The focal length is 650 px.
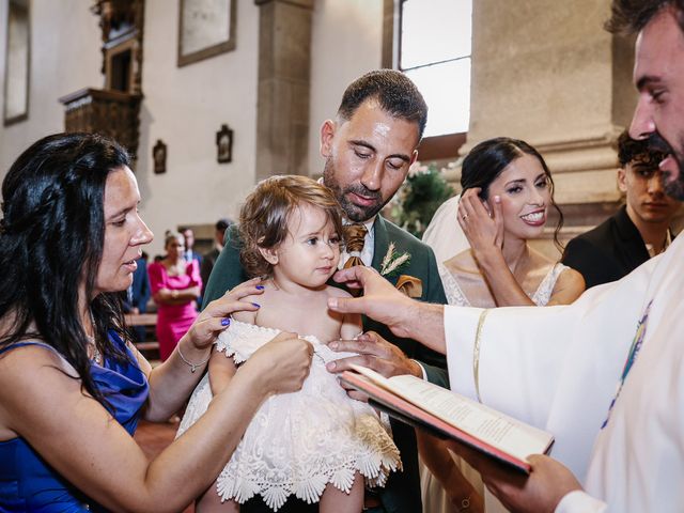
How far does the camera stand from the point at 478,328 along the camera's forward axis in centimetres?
201

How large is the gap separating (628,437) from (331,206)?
103 centimetres

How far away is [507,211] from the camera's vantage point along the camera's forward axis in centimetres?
296

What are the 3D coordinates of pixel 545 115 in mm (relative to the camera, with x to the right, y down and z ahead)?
(1371, -946, 4383)

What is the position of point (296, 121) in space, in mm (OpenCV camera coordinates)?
(-626, -1863, 8969)

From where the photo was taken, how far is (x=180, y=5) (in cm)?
1062

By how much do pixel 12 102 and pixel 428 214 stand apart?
50.2 ft

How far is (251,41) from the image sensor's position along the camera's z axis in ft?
30.6

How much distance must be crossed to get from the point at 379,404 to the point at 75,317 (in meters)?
0.80

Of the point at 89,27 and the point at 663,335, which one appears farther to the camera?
the point at 89,27

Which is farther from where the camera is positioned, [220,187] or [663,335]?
[220,187]

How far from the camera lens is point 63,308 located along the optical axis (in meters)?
1.59

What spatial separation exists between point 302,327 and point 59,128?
45.4 ft

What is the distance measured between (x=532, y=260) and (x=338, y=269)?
1374mm

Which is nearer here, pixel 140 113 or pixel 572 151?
pixel 572 151

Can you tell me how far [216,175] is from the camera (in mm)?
10008

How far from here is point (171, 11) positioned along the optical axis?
1099cm

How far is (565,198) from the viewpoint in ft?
13.8

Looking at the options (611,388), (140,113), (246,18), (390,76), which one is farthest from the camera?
(140,113)

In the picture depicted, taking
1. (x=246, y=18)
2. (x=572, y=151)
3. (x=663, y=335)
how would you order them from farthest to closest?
(x=246, y=18)
(x=572, y=151)
(x=663, y=335)

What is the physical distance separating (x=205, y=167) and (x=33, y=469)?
356 inches

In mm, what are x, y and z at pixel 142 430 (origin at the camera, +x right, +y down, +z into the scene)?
(-1818, 1584, 5938)

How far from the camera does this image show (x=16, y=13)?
53.1 ft
